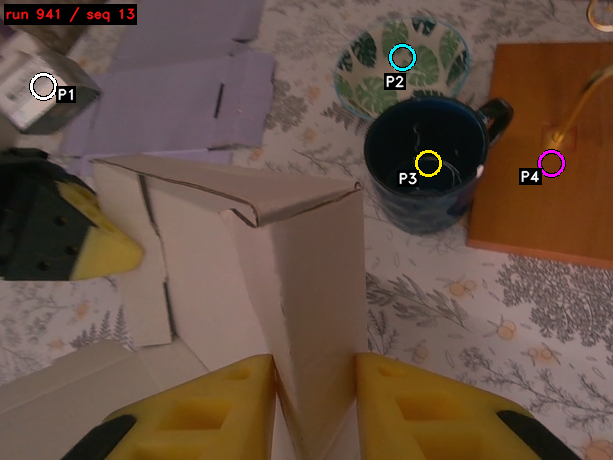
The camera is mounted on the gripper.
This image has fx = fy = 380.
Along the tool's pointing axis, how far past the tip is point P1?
136mm
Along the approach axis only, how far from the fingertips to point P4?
234mm
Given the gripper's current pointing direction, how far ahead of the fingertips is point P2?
355mm
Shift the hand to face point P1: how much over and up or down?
Left 138mm, then up 58mm
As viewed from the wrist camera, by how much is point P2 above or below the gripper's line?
Up 70mm
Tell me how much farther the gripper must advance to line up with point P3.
272mm
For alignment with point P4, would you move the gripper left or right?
Right
